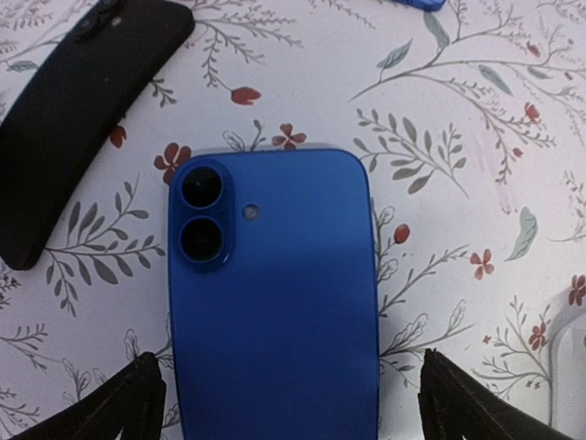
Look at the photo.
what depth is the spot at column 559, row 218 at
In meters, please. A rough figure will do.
0.11 m.
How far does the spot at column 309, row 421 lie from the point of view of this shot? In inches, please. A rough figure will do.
4 in.
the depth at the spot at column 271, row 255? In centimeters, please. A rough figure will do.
10 cm.
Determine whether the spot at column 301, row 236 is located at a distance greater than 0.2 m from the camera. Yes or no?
No.
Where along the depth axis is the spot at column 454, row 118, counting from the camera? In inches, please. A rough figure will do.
5 in.
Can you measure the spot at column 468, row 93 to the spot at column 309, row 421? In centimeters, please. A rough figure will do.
15 cm.
